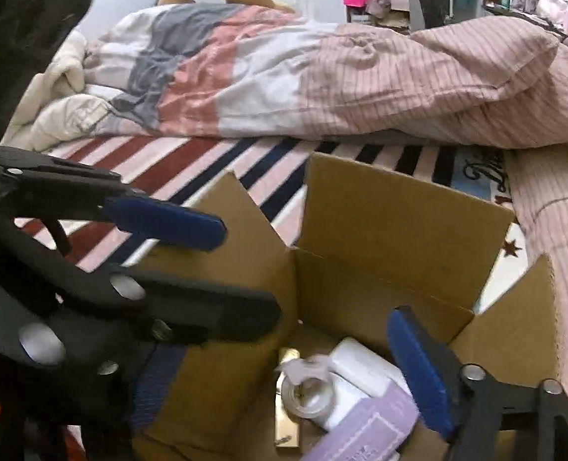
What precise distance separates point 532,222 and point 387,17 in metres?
2.458

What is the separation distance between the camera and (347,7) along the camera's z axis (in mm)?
2048

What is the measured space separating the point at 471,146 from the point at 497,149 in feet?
0.192

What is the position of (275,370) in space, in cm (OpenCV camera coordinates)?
(-0.7, 11.8, 23.8)

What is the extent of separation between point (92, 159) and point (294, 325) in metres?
0.561

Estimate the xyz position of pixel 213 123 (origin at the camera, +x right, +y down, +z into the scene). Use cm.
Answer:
(-13.2, -20.2, 54.3)

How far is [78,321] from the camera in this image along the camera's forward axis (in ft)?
0.175

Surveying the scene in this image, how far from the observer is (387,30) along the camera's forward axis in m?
0.591

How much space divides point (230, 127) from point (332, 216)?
405 mm

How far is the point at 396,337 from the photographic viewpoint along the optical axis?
0.326ft

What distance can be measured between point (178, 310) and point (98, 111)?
0.775m

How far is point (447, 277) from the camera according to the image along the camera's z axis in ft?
0.550

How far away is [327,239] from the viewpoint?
20.0 cm

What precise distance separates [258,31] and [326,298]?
2.052ft

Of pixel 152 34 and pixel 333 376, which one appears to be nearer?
pixel 333 376

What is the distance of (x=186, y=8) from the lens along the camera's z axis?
620 millimetres

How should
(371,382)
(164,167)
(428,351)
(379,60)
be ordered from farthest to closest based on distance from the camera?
(164,167), (379,60), (371,382), (428,351)

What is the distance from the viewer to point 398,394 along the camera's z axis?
0.188m

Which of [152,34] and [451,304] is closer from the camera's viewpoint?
[451,304]

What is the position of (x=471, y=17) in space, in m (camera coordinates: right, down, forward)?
(1.559, -1.774, 1.725)

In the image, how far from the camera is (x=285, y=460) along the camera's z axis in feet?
0.622

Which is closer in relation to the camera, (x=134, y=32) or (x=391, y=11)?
(x=134, y=32)

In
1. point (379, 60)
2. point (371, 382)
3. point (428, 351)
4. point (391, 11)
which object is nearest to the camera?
point (428, 351)
